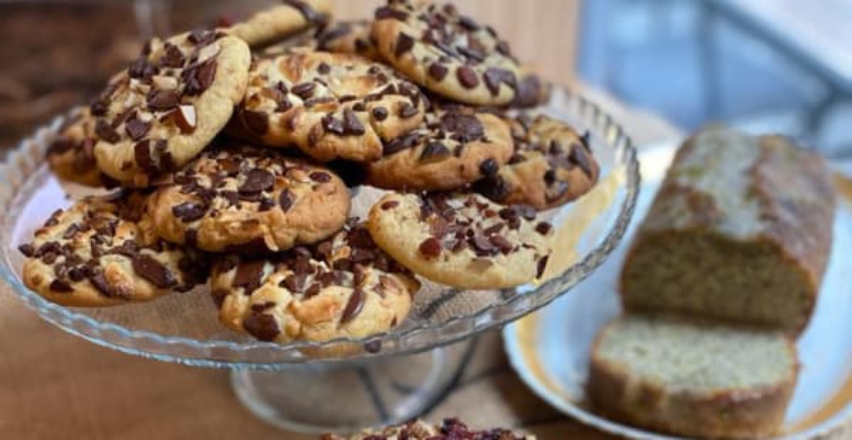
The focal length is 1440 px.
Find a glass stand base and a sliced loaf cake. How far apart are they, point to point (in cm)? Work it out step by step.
Glass stand base: at (351, 389), depth ≈ 73.7 cm
Sliced loaf cake: at (734, 233), depth ≈ 76.8 cm
Difference in the image plane ≈ 21.8 cm
Depth difference = 76.8 - 73.7 = 3.1 cm
Total distance = sqrt(difference in the image plane^2 + depth difference^2) = sqrt(21.8^2 + 3.1^2) = 22.0 cm
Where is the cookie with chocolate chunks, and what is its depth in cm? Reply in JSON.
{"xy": [314, 291], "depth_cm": 57.5}
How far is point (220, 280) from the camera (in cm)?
58.5
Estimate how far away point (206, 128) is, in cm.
59.3
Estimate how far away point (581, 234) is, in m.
0.65
